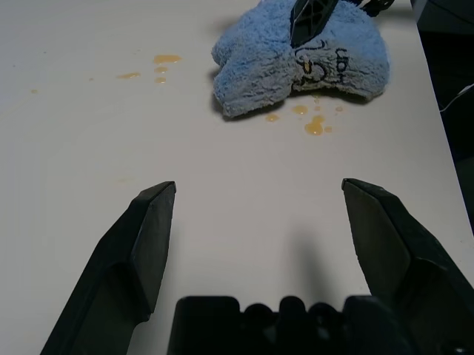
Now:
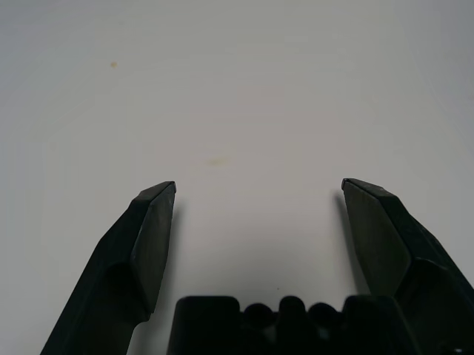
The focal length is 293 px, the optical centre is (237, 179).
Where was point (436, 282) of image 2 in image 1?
on the gripper
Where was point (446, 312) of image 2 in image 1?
on the gripper
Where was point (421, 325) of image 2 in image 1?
on the gripper
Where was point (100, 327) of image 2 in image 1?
on the gripper
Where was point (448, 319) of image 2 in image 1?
on the gripper
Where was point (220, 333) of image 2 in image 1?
on the gripper
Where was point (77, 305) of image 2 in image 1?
on the gripper
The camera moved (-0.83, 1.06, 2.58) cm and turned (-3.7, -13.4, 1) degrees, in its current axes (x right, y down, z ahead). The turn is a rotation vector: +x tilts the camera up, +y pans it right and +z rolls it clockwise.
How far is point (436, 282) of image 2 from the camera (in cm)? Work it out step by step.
Match in image 1: it moves with the camera, so can't triangulate
Estimated depth ~ 7.8 cm
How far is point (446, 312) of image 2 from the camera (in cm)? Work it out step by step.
Match in image 1: it moves with the camera, so can't triangulate
Estimated depth ~ 7.4 cm
